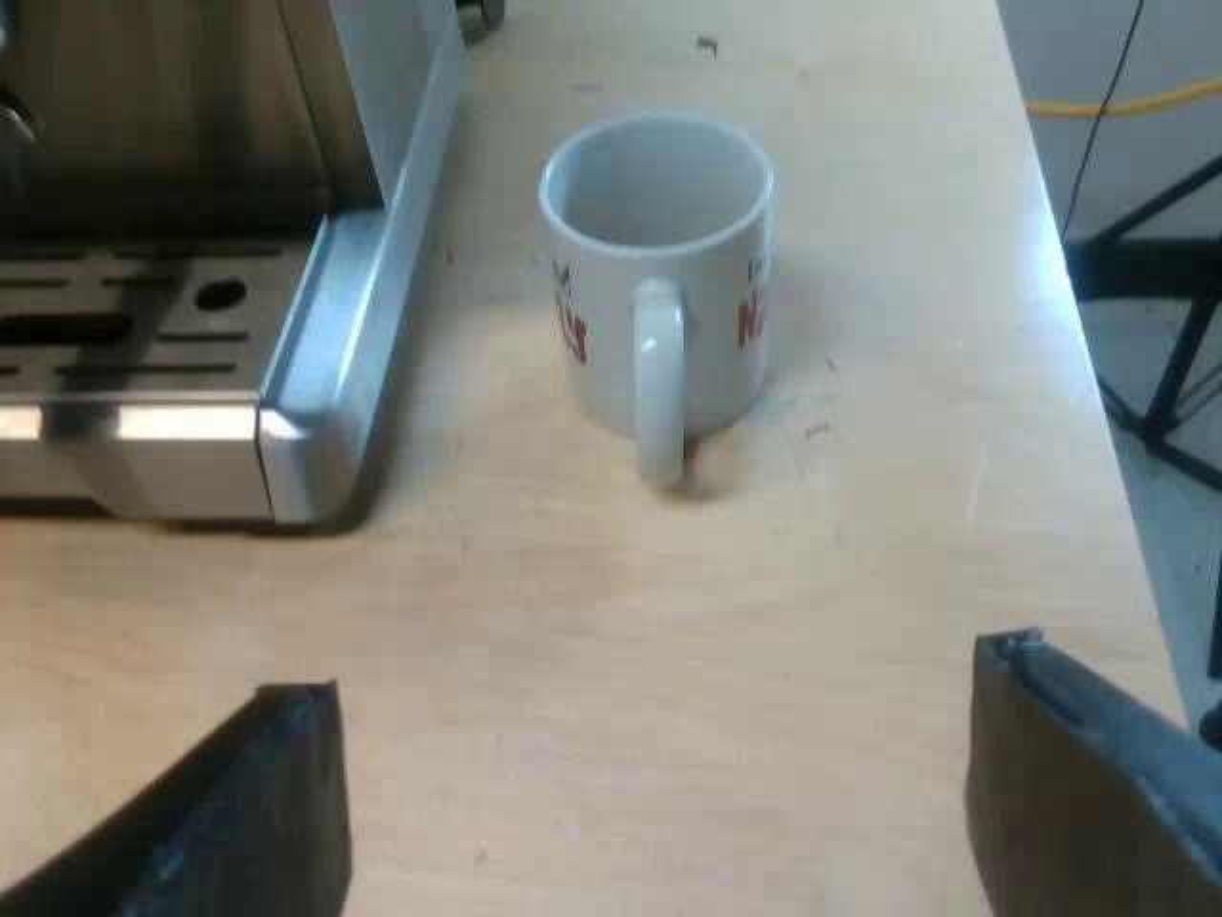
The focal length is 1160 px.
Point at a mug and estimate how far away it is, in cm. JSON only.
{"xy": [659, 287], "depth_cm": 38.2}
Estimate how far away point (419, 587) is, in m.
0.412
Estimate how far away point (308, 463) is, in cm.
40.0
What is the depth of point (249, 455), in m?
0.397
